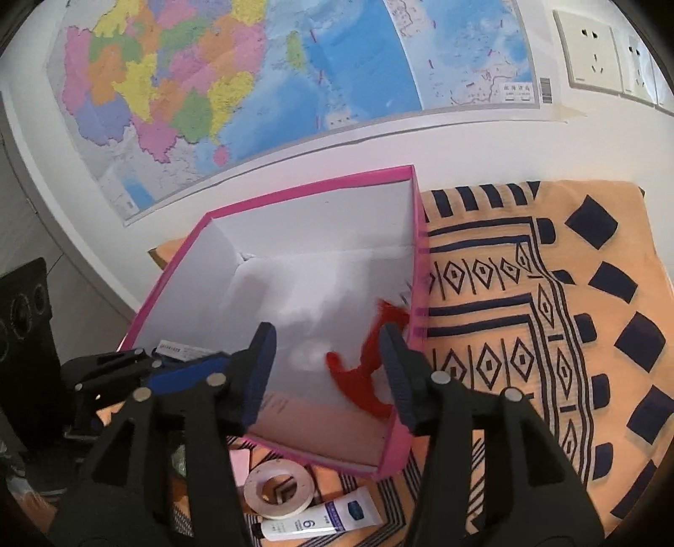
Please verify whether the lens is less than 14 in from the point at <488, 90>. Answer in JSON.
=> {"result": true}
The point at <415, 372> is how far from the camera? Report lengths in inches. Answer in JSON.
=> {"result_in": 3.1}
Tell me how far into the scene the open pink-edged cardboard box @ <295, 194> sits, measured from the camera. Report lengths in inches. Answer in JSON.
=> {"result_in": 11.1}
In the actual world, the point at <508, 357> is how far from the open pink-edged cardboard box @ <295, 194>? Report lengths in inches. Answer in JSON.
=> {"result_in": 10.6}
